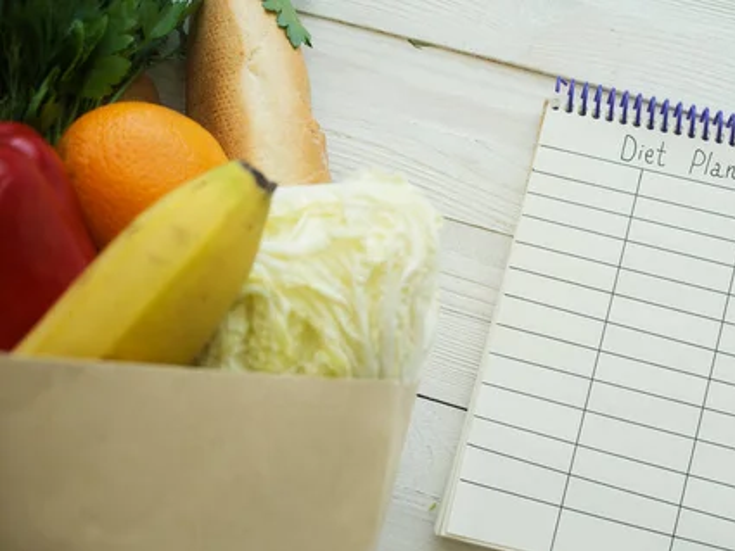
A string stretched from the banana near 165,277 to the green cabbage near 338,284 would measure 8 cm.
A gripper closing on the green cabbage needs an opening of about 11 cm.
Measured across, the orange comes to 6 cm.
